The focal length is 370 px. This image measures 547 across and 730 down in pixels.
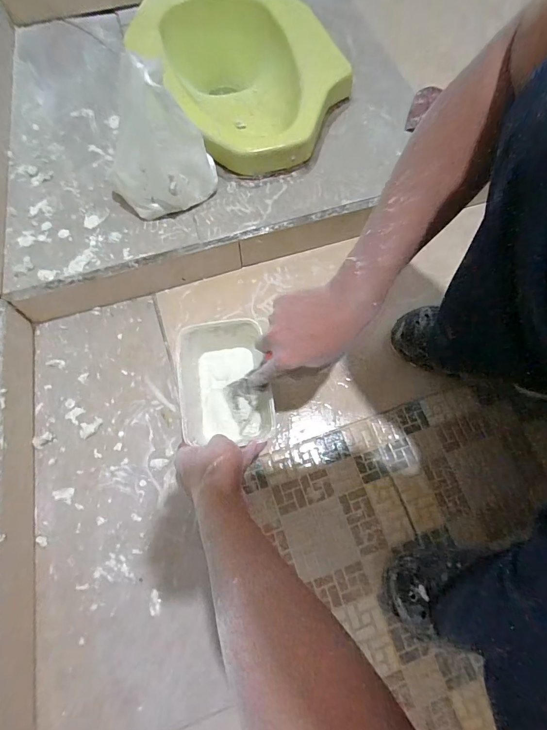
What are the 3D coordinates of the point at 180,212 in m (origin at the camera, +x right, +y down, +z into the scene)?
(-0.143, -0.235, 0.578)

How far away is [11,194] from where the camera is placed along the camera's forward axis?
1.944 ft

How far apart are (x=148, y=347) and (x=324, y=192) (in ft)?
1.222

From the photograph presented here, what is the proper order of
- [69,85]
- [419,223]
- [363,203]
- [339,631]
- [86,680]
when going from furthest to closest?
1. [69,85]
2. [363,203]
3. [86,680]
4. [419,223]
5. [339,631]

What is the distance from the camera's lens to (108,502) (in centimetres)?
50.8

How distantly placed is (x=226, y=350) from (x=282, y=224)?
213 mm

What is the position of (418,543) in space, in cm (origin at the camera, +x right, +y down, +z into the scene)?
(19.3, 23.7, 49.7)

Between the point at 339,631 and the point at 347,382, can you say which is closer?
the point at 339,631

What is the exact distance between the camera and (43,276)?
1.783 ft

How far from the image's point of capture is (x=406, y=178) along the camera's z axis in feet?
1.147

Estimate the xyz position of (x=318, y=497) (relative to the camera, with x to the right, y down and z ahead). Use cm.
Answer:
(6.2, 18.3, 51.9)

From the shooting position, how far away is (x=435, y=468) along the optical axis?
533mm

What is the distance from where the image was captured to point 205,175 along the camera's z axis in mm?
566

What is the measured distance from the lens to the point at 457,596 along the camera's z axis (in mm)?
432

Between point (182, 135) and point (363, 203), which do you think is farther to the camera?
point (363, 203)

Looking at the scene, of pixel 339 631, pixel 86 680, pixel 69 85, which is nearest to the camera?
pixel 339 631

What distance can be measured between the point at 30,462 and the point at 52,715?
29.3cm

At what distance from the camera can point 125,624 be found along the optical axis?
463mm

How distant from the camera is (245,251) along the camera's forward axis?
23.72 inches

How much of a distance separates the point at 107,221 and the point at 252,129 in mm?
297

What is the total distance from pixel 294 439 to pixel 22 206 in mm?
554

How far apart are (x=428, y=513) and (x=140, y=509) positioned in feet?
1.283

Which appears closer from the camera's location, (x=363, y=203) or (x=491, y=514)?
(x=491, y=514)
